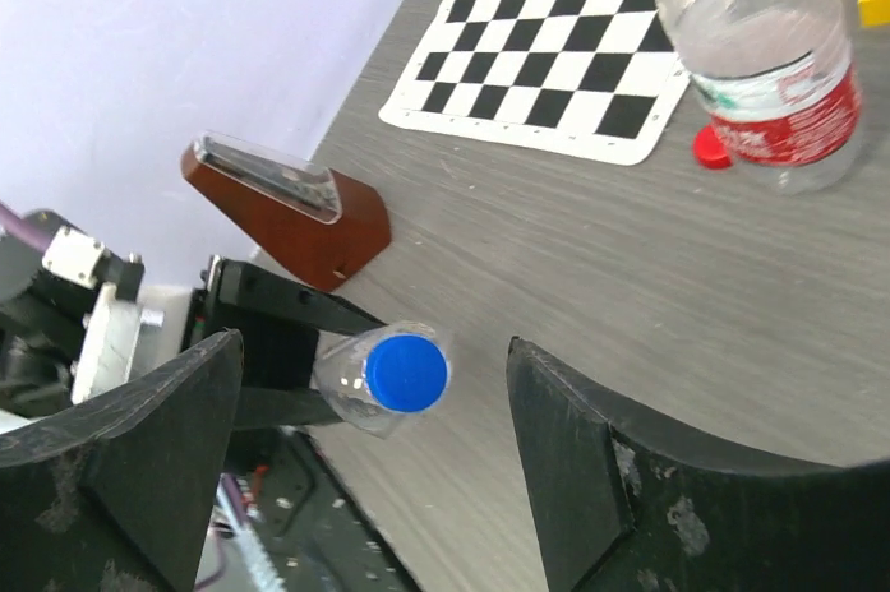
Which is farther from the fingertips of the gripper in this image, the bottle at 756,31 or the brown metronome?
the brown metronome
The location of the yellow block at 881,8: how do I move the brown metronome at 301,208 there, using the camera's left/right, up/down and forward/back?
right: 364 mm; up: 88 mm; back: 199 mm
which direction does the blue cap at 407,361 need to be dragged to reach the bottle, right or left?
right
